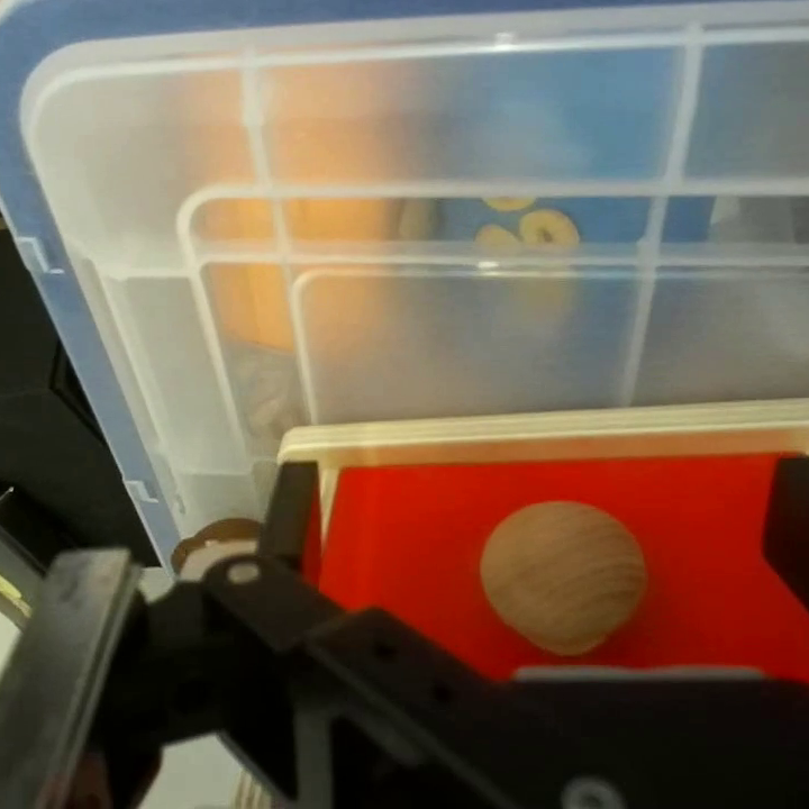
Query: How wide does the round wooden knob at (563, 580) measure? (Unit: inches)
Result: That'd be about 1.4 inches.
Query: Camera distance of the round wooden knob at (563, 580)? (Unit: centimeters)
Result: Maybe 18.9 centimeters.
